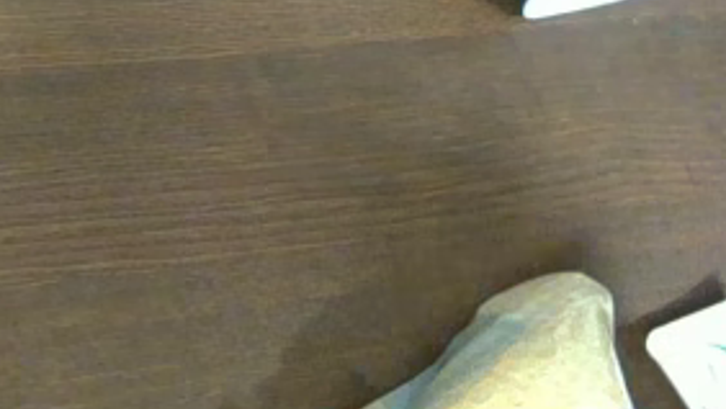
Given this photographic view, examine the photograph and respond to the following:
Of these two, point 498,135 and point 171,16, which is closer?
point 171,16

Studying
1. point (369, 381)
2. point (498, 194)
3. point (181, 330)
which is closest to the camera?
point (181, 330)

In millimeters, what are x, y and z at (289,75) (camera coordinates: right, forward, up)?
(-39, 433, 67)

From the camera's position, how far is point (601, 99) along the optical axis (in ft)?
1.639

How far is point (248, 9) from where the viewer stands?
435 mm

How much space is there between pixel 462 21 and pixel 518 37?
0.034 meters

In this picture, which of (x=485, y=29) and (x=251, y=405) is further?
(x=485, y=29)

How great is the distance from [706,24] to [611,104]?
0.093 m

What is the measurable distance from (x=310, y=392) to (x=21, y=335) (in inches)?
5.26

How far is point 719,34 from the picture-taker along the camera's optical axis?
545 millimetres

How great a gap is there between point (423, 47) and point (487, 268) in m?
0.123

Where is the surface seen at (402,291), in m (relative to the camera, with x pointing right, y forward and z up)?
(0.017, 0.423, -0.042)

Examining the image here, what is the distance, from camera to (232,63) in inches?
16.68

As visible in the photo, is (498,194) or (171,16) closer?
(171,16)

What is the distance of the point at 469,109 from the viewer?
46.6 centimetres

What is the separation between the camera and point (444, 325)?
426 millimetres

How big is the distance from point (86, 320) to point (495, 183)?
0.222 meters

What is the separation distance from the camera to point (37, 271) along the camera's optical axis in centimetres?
35.9

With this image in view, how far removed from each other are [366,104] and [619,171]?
0.146 meters

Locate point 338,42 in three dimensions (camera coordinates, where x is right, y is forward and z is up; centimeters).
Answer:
(-1.4, 44.9, 8.6)

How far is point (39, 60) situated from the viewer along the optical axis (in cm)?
38.6

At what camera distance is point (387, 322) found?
1.362 feet

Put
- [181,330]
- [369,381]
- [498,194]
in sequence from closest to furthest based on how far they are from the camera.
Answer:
[181,330] → [369,381] → [498,194]
